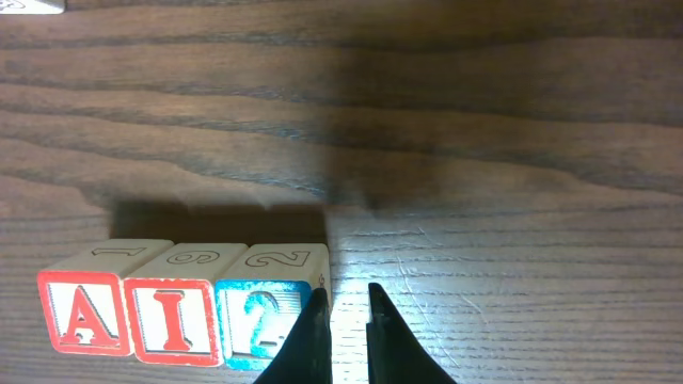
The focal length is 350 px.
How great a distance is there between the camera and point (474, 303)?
0.402 feet

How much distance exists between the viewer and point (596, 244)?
4.47 inches

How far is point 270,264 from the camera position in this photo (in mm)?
108

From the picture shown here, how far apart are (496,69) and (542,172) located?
3.6cm

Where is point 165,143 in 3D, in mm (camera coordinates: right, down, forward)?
(-63, -17, 126)

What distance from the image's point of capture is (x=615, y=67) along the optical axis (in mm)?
103

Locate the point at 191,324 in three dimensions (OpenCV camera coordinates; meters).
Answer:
(-0.044, 0.040, 0.103)

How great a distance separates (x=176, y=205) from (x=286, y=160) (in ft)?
0.153

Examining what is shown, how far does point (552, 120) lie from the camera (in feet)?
0.354

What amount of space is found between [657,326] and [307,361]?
12.7 cm

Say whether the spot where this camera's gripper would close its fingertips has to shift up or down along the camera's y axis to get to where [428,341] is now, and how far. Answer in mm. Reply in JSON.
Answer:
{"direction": "down", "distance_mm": 21}

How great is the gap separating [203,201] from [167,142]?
0.082 feet

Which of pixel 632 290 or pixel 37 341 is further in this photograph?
pixel 37 341

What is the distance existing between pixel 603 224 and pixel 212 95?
5.43 inches

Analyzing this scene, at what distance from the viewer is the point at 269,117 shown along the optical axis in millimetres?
119

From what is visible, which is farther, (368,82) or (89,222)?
(89,222)

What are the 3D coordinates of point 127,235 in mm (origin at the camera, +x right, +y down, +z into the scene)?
(-83, 18, 135)

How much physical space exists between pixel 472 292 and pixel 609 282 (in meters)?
0.045

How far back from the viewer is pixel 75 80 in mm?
125

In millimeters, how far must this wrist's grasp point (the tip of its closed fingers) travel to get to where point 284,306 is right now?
16

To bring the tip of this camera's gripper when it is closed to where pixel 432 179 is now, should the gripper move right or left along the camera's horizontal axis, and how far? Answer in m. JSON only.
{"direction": "right", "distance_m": 0.032}

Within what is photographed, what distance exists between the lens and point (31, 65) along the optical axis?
0.127 meters

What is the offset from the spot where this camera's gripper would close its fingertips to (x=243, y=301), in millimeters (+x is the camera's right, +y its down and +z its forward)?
(-27, -3, 5)

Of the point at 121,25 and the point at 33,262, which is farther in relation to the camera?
the point at 33,262

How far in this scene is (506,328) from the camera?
12.3cm
